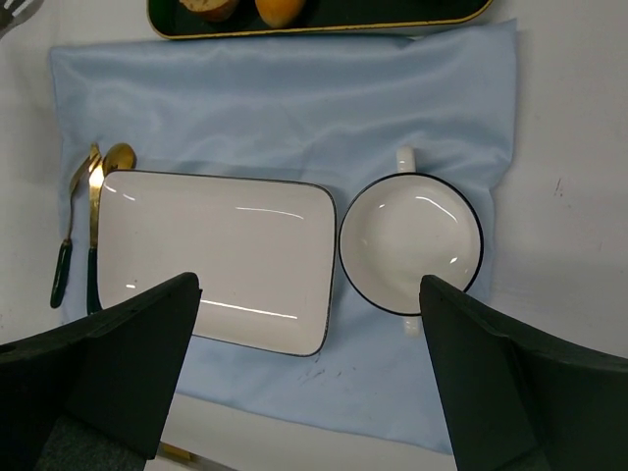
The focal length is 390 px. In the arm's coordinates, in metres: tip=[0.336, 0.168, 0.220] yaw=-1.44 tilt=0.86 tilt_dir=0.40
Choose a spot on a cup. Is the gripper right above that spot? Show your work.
Cup: at (410, 228)
Spot straight below the gripper: (381, 245)
Error right in the image ≈ 0.024 m
Error up in the image ≈ 0.014 m
Image right, in the arm's axes = (cos(yaw), sin(yaw)) = (cos(-1.44), sin(-1.44)) = (0.130, -0.991)
Image up, in the arm's axes = (-sin(yaw), cos(yaw)) = (0.991, 0.130)
Move = error right × image right + error up × image up = 0.024 × (0.130, -0.991) + 0.014 × (0.991, 0.130) = (0.017, -0.022) m
New position = tip + move = (0.336, 0.168) + (0.017, -0.022) = (0.353, 0.146) m
Distance to move = √(0.017² + (-0.022)²) = 0.028 m
Lined up (within 0.02 m)? 0.028 ≥ 0.02, so no
